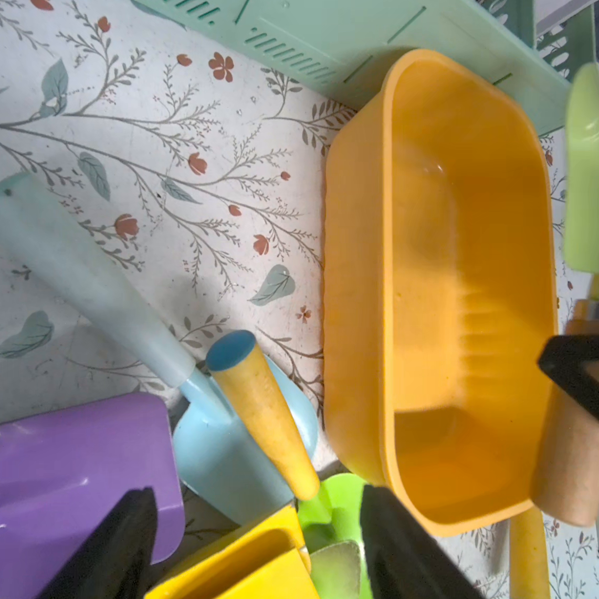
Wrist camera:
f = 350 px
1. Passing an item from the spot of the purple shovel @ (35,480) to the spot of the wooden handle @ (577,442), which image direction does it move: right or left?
right
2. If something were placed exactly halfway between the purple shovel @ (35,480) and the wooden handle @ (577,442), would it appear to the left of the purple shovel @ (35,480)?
no
